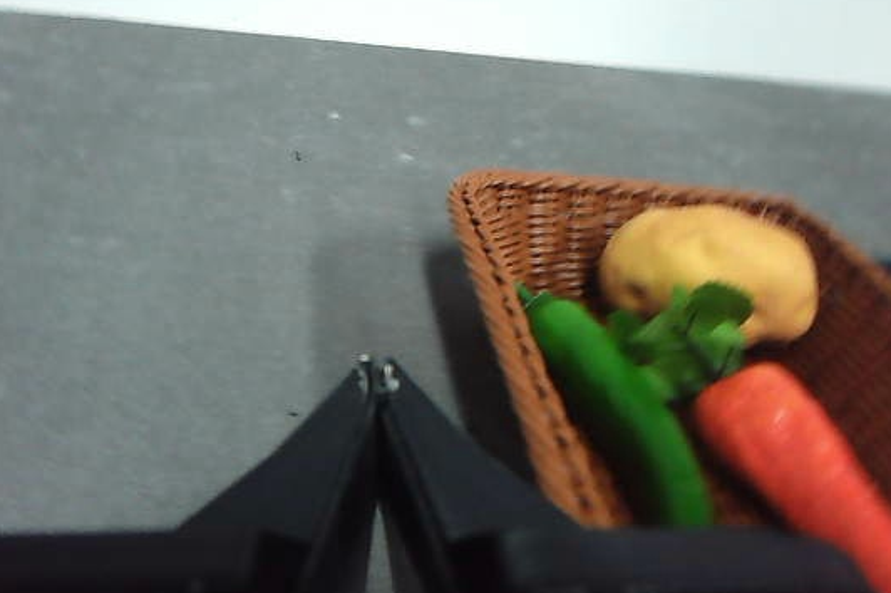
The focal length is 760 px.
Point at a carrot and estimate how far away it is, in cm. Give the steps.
Location: (801, 456)
Edges: (790, 523), (855, 458)
Span in the image = √((855 − 790)² + (523 − 458)²) = 92 px
Real span ≈ 3.3 cm
Distance = focal length × real span / span in the image = 760 × 3.3 / 92 = 27.3 cm
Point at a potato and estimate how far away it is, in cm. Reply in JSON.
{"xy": [709, 267], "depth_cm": 33.0}
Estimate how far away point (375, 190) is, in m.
0.48
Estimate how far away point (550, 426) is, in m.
0.23
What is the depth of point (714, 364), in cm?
29.8
